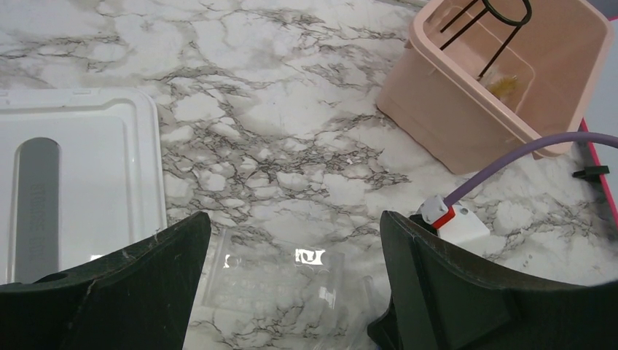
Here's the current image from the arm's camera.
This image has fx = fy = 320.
What lateral direction should the gripper take to retreat from the pink bin at (468,127)?
left
Imagine sliding the white lid at (82,200) to where the pink bin at (468,127) is: how far left/right, up/down and forward/back does it go, by the camera's axes?
right by 0.407 m / up by 0.081 m / forward by 0.062 m
